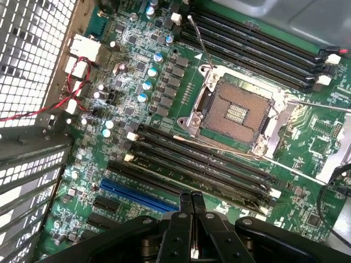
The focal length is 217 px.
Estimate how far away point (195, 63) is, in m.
0.21
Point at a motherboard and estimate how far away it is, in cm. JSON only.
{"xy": [137, 72], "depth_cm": 21.4}
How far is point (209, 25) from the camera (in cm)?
20.7
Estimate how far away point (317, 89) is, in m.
0.19
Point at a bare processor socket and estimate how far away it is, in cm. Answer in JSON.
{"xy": [236, 112], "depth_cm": 21.5}
